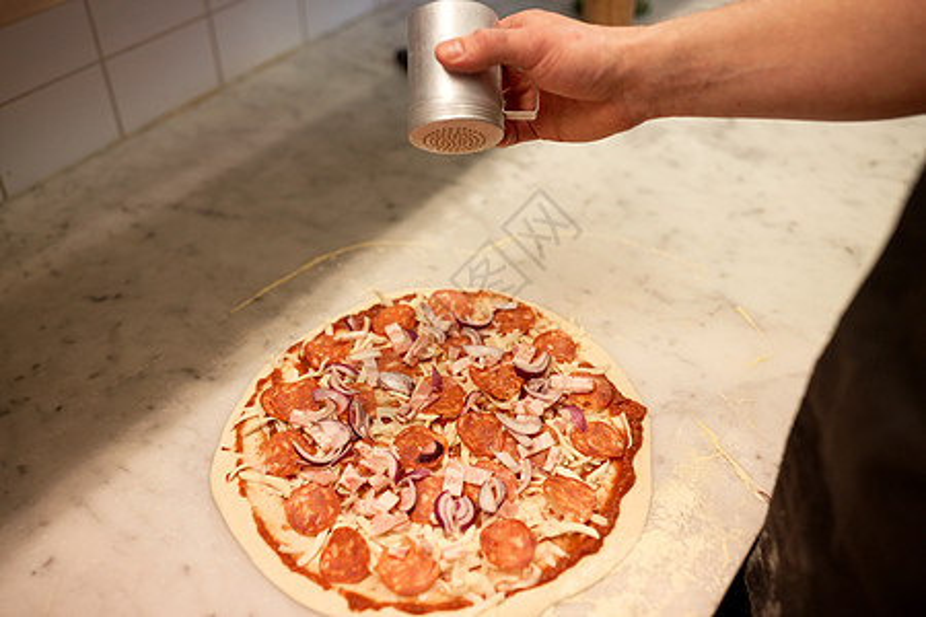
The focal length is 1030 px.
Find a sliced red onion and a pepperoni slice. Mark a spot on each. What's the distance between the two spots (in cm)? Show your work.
Sliced red onion: at (322, 455), depth: about 79.6 cm
Pepperoni slice: at (408, 570), depth: about 73.2 cm
Offset across the image: about 10.1 cm
Depth offset = 79.6 - 73.2 = 6.4 cm
Total distance = sqrt(offset across the image^2 + depth offset^2) = sqrt(10.1^2 + 6.4^2) = 12.0 cm
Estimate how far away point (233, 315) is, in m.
0.947
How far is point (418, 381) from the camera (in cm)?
85.3
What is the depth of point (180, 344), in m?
0.916
